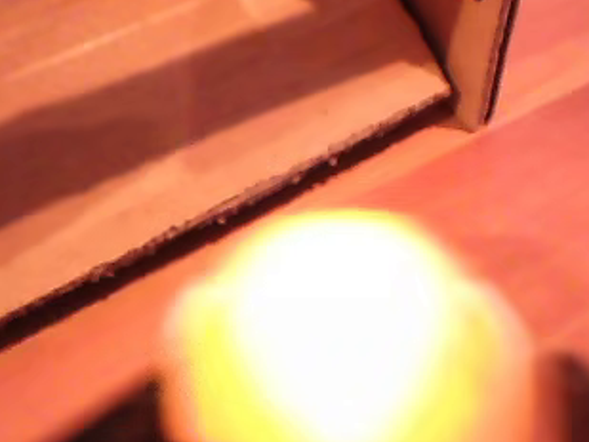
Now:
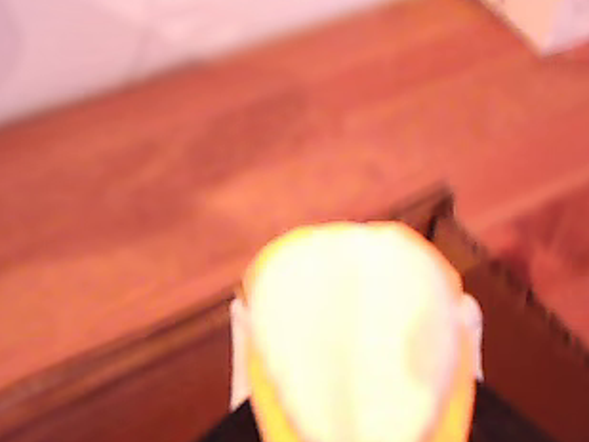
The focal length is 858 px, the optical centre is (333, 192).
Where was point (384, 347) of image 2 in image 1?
moved
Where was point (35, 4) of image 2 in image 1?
out of view
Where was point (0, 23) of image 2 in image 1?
out of view
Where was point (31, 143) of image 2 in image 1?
out of view
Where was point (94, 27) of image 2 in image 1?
out of view
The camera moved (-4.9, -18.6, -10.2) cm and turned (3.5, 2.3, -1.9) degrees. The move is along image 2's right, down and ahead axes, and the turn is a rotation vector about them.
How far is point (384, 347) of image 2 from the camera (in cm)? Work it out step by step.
Same point in image 1: it moved, so can't triangulate
Depth ≈ 9.3 cm
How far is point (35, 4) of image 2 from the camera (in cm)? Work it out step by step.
Same point in image 1: out of view, so can't triangulate
Depth ≈ 43.2 cm
